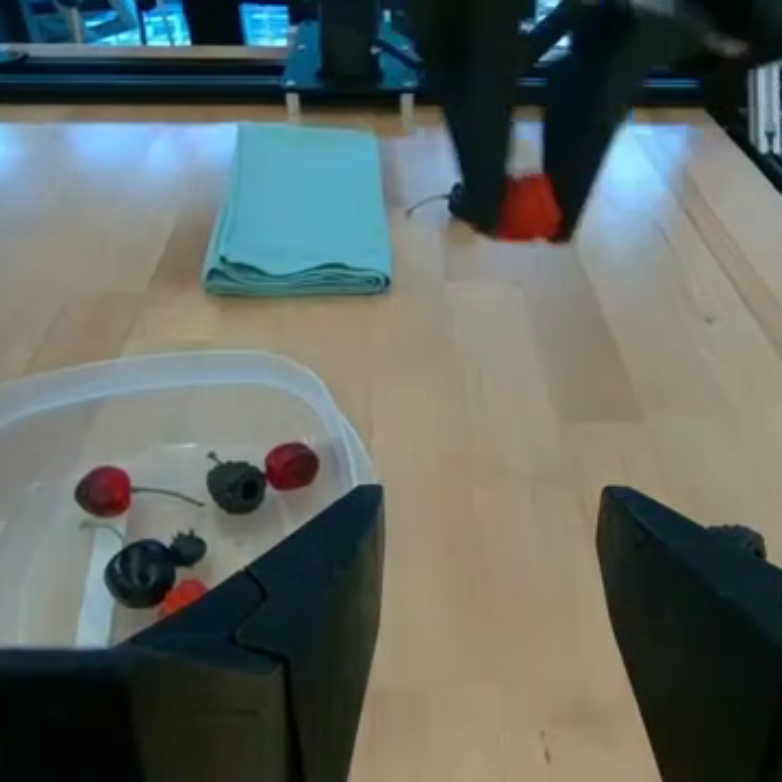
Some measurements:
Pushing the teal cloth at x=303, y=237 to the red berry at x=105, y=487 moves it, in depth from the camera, closer
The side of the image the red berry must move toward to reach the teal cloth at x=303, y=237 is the right.
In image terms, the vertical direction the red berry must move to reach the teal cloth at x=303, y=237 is up.
